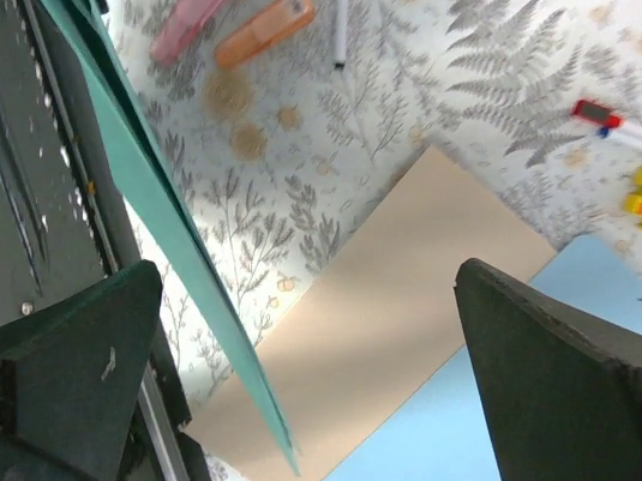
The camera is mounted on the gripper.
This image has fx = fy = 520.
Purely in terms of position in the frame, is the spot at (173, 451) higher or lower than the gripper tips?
Lower
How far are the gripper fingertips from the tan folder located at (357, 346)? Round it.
approx 11 inches
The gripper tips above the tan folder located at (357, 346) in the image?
Yep
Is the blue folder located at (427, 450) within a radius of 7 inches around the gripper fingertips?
Nope
